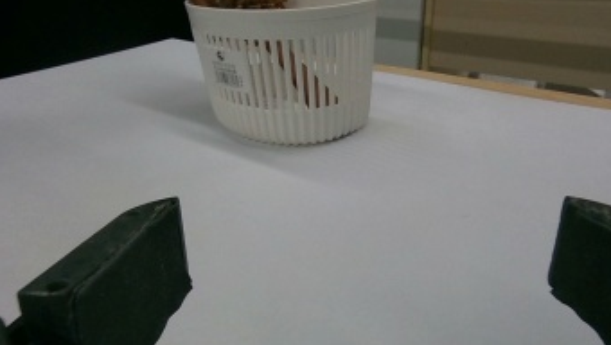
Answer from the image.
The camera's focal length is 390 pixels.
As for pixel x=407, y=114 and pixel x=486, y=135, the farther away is pixel x=407, y=114.
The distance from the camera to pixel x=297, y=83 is 11.3 inches.
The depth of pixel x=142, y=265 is 2.8 inches.
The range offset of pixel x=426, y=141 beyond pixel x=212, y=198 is 2.0 inches.
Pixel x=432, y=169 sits 10.7 inches from the camera.
